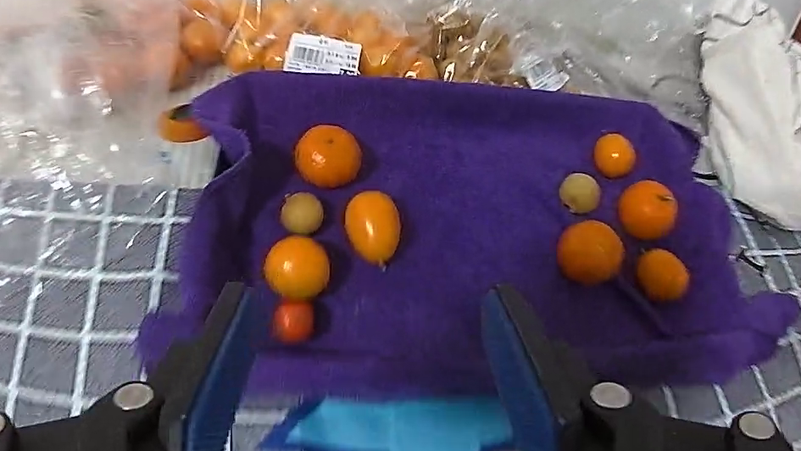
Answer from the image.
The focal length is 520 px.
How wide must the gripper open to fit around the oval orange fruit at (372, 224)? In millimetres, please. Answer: 32
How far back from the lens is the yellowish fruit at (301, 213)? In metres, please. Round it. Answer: 0.30
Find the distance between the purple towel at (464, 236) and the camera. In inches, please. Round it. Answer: 13
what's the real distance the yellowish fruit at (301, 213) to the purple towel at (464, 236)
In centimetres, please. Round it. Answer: 10
